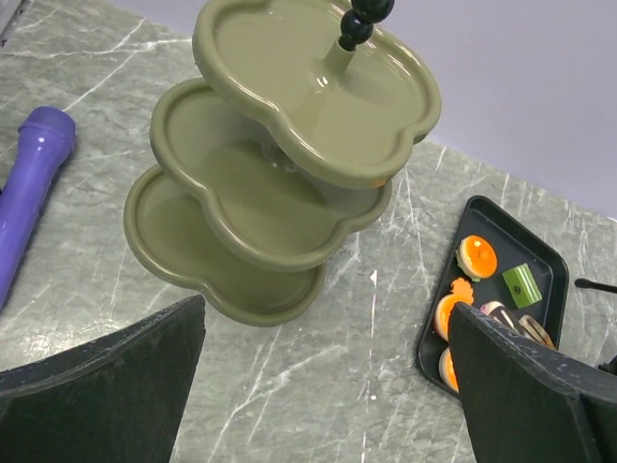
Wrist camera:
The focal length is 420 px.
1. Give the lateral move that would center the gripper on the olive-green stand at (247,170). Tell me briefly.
For the olive-green stand: 9 centimetres to the left.
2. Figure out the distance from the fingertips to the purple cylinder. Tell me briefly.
43 centimetres.
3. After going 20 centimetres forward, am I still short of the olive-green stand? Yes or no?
Yes
